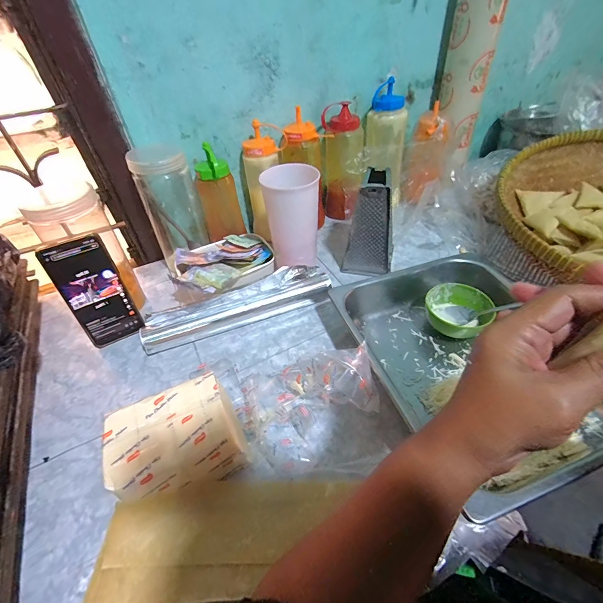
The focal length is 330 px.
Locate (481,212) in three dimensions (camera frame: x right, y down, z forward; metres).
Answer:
(0.373, -0.184, 0.675)

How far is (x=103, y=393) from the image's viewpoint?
0.45 m

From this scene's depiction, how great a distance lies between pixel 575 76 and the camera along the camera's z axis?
0.77 meters

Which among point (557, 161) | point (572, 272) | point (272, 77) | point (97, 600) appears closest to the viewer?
point (97, 600)

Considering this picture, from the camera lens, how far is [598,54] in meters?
0.72

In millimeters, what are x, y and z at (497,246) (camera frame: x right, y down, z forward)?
(377, -105, 624)

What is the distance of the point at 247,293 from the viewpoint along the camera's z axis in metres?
0.54

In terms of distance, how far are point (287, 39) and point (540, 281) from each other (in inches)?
23.12

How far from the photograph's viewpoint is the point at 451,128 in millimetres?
700

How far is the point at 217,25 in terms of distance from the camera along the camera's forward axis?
490mm

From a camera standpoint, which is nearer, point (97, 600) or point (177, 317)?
point (97, 600)

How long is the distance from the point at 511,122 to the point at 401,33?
1.459ft

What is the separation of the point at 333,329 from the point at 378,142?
42.7cm

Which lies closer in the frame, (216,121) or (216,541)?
(216,541)

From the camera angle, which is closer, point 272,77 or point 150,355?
point 150,355

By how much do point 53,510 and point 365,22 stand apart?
0.86 meters

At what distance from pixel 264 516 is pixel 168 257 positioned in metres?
0.48

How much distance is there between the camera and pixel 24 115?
0.52 meters

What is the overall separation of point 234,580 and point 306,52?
2.403ft

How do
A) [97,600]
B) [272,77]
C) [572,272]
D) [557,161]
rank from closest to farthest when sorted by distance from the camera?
[97,600] < [572,272] < [272,77] < [557,161]

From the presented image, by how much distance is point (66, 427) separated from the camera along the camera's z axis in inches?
16.43

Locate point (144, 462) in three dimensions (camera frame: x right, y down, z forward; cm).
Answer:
(-14.8, 15.2, 30.6)

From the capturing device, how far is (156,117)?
1.741 ft
